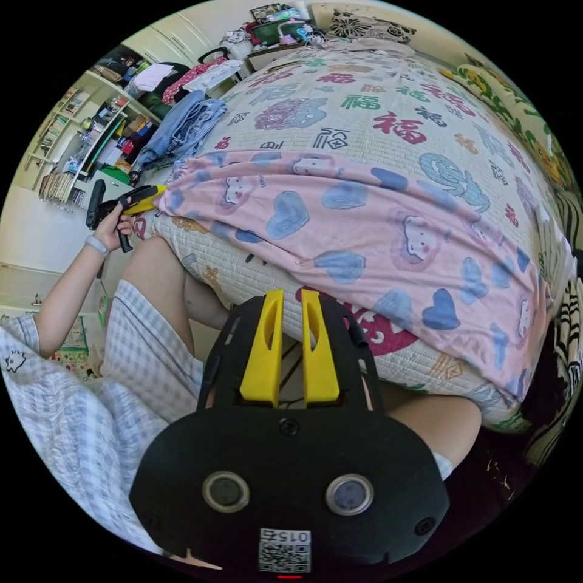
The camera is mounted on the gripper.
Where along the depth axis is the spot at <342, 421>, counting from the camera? 4.5 cm
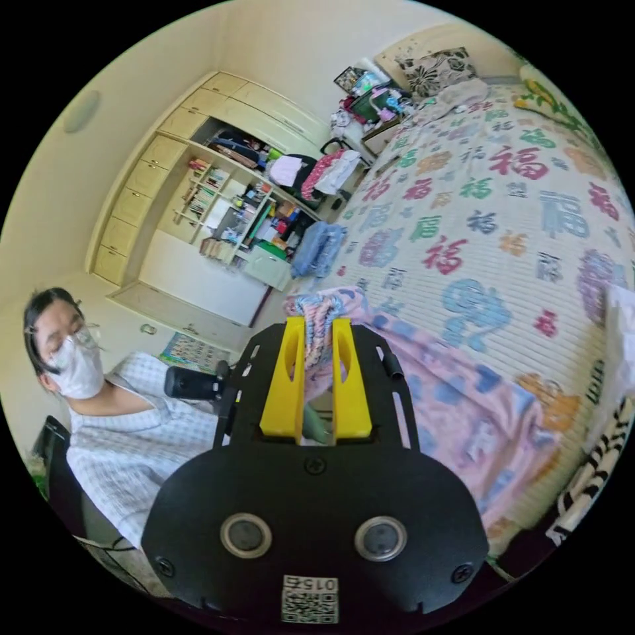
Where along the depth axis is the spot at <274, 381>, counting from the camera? 7.7 cm
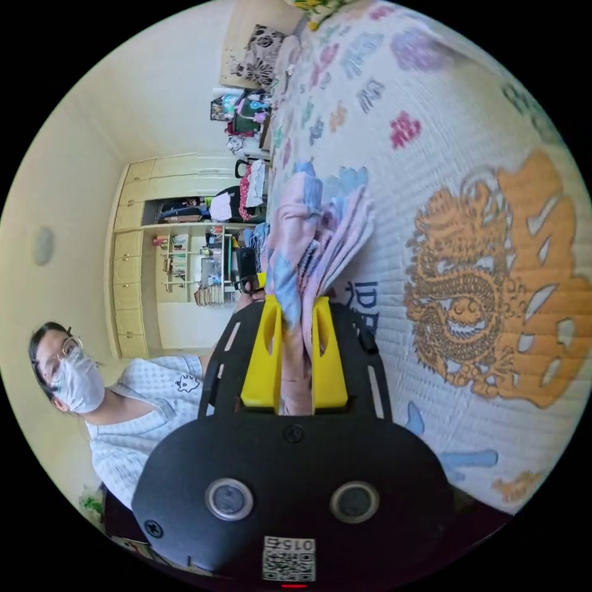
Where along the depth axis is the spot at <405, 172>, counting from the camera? 13.5 cm
